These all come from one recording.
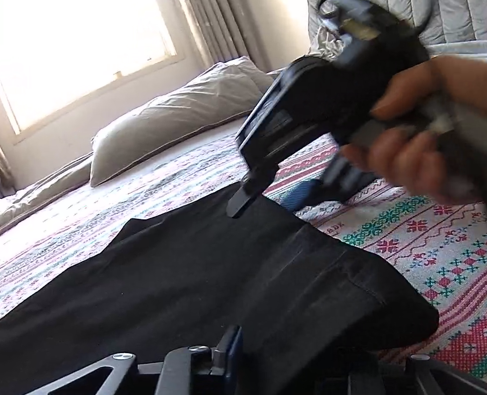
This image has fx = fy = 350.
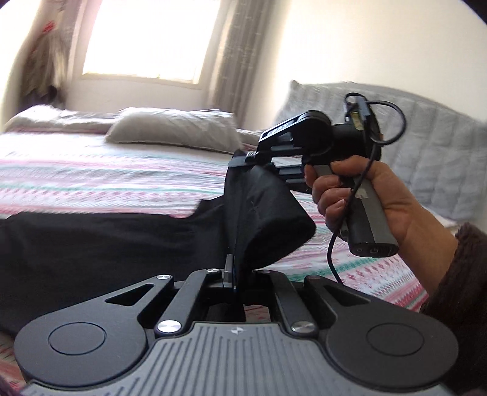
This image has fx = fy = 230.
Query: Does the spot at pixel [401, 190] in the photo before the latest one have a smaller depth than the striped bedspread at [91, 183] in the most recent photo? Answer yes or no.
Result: yes
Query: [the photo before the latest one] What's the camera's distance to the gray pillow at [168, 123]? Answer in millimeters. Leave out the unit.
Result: 982
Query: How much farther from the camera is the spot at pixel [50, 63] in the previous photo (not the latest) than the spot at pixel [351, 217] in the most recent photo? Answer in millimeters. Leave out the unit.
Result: 2013
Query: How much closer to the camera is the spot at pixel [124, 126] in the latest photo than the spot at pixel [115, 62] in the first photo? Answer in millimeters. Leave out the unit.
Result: 1558
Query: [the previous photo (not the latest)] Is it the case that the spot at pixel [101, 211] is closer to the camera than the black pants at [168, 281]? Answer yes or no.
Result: no
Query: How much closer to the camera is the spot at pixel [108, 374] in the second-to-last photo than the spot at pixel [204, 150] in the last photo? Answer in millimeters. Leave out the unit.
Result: 885
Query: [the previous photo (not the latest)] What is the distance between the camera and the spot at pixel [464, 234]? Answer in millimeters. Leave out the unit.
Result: 180
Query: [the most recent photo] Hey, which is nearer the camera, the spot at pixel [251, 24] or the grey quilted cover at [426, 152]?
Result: grey quilted cover at [426, 152]
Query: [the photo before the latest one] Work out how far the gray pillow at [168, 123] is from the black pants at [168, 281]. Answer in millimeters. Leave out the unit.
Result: 821
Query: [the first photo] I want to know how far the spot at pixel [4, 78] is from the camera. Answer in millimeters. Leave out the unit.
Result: 2068
